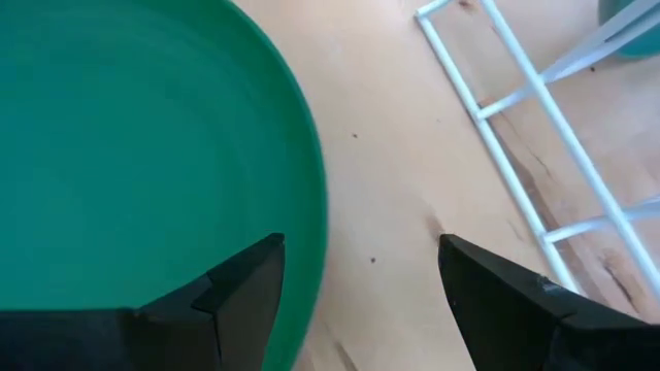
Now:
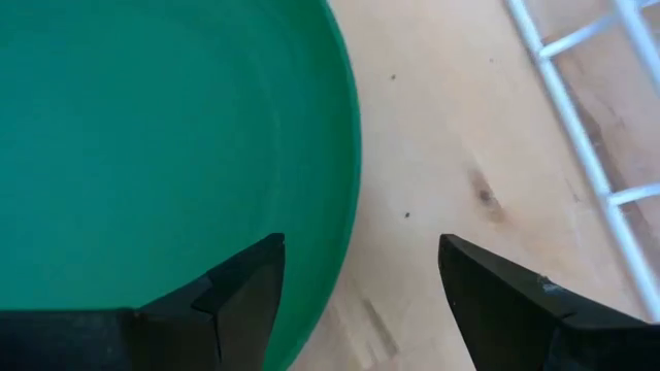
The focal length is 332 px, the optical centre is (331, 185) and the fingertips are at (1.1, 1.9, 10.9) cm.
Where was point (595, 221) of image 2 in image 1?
[537, 258]
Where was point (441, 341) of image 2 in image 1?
out of view
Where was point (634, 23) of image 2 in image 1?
[545, 94]
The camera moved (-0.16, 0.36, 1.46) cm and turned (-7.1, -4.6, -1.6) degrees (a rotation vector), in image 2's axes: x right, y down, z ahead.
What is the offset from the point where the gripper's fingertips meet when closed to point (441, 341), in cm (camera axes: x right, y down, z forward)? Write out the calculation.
In image 1: out of view, so can't triangulate
Depth ≈ 14.3 cm
Right of the camera = (x − centre x) × depth ÷ focal length = (441 − 331) × 14.3 ÷ 332 = 4.7 cm
Down from the camera = (y − centre y) × depth ÷ focal length = (341 − 185) × 14.3 ÷ 332 = 6.7 cm
From the fingertips = (right, down, depth) − fingertips = (4.7, 6.7, 14.3) − (1.1, 1.9, 10.9) = (3.6, 4.8, 3.4) cm
Between the fingers? no
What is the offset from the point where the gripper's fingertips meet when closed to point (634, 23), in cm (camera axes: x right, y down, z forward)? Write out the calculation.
In image 1: (545, 94)
Lens distortion: small
Without the rotation = (545, 94) rotated by (7.1, 4.6, 1.6) degrees = (599, 48)
Disparity in x = 599 − 634 = -35 px
Pixels from centre = 599 − 331 = 268 px
Depth = (focal length × move right − pixels from centre × move ahead) ÷ disparity = (332 × (-0.16) − 268 × 1.46) ÷ (-35) = (-53.12 − 391.28) ÷ (-35) = -444.4 ÷ (-35) = 12.7 cm
Right of the camera ≈ 11.7 cm
Down from the camera ≈ -6.3 cm
From the fingertips = (right, down, depth) − fingertips = (11.7, -6.3, 12.7) − (1.1, 1.9, 10.9) = (10.6, -8.2, 1.8) cm
Between the fingers? no
